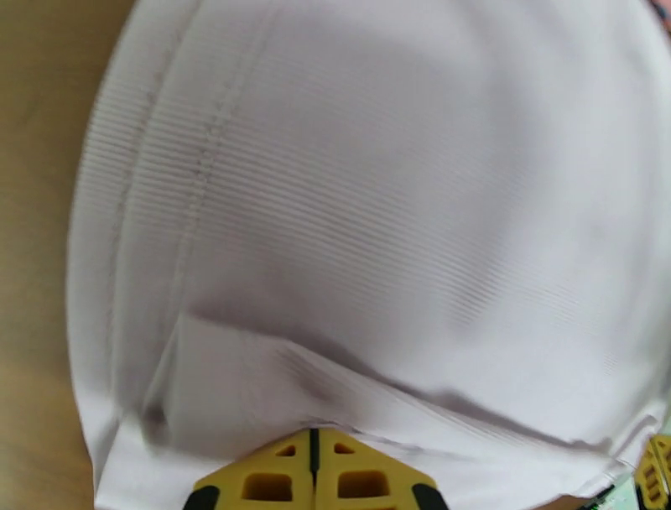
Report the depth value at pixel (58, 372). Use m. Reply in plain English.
Pixel (58, 372) appears at a camera distance of 0.084 m.
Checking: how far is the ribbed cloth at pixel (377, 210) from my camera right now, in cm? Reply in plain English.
The camera sees the ribbed cloth at pixel (377, 210) at a depth of 8.3 cm.
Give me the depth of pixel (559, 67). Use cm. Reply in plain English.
The depth of pixel (559, 67) is 7.6 cm.
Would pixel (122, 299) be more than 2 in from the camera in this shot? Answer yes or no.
Yes
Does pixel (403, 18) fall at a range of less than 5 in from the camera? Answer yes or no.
Yes
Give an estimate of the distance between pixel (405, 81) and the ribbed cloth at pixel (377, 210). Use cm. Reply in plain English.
The distance from pixel (405, 81) to the ribbed cloth at pixel (377, 210) is 3.3 cm.
